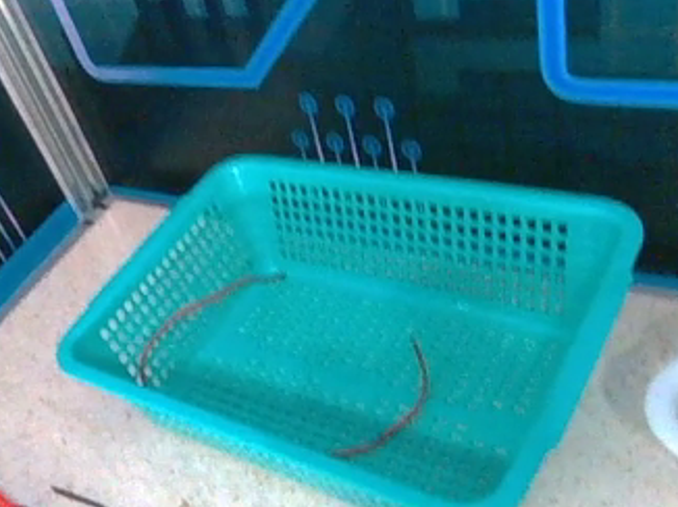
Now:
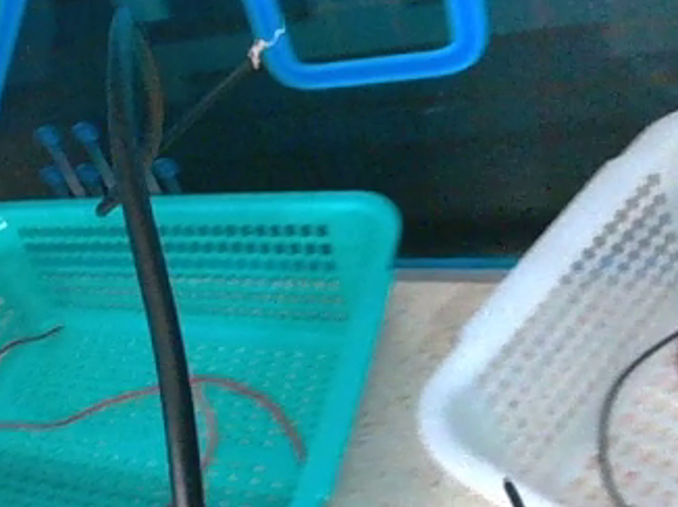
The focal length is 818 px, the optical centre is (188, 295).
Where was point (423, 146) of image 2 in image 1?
[670, 169]
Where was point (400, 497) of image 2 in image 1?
[594, 475]
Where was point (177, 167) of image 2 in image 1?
[421, 152]
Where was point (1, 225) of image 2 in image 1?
[253, 174]
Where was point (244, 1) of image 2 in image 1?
[537, 13]
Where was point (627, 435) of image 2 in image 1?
out of view
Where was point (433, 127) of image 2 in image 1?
out of view
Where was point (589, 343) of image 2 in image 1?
out of view
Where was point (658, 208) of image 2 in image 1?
out of view
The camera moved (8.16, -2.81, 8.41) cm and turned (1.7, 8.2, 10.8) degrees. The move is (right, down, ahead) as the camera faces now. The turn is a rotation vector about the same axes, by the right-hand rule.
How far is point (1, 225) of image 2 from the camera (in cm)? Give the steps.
In image 1: (253, 174)
Lens distortion: small
Without the rotation = (253, 174) rotated by (-1.7, -8.2, -10.8) degrees = (115, 200)
Disparity in x = 115 - 1 = 114 px
Pixels from centre = 115 - 188 = -73 px
Depth = (focal length · move right - pixels from centre · move ahead) / disparity = (818 · 8.16 - (-73) · 8.41) / 114 = (6674.88 - (-613.93)) / 114 = 7288.81 / 114 = 63.9 cm
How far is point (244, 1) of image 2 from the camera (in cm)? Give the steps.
In image 1: (537, 13)
Lens distortion: small
Without the rotation = (537, 13) rotated by (-1.7, -8.2, -10.8) degrees = (351, 5)
Disparity in x = 351 - 244 = 107 px
Pixels from centre = 351 - 188 = 163 px
Depth = (focal length · move right - pixels from centre · move ahead) / disparity = (818 · 8.16 - 163 · 8.41) / 107 = (6674.88 - 1370.83) / 107 = 5304.05 / 107 = 49.6 cm
